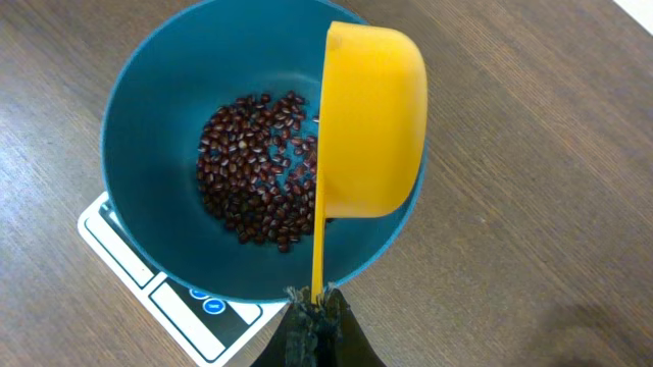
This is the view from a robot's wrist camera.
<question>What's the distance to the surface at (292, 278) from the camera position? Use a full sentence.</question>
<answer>In this image, the depth of the surface at (292, 278) is roughly 0.19 meters.</answer>
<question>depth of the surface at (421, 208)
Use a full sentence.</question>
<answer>Judging by eye, the surface at (421, 208) is 0.28 meters from the camera.</answer>
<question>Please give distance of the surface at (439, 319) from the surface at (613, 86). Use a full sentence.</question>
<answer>The estimated distance from the surface at (613, 86) to the surface at (439, 319) is 0.27 meters.</answer>
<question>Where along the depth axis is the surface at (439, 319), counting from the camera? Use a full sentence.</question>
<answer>The distance from the camera to the surface at (439, 319) comes out to 0.26 meters.</answer>
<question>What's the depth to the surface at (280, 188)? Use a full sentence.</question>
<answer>The estimated depth of the surface at (280, 188) from the camera is 0.23 meters.</answer>
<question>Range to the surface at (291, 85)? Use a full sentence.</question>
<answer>The depth of the surface at (291, 85) is 0.24 meters.</answer>
